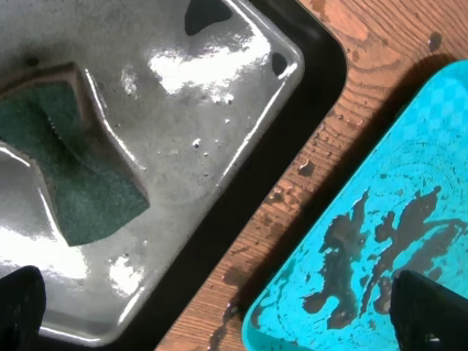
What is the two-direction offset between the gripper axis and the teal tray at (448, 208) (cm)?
right by 22 centimetres; down by 12 centimetres
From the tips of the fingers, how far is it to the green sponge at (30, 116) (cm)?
13 centimetres
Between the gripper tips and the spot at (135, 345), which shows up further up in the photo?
the gripper tips
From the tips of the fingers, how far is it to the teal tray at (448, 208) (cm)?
33 centimetres
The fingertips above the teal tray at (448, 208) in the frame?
no
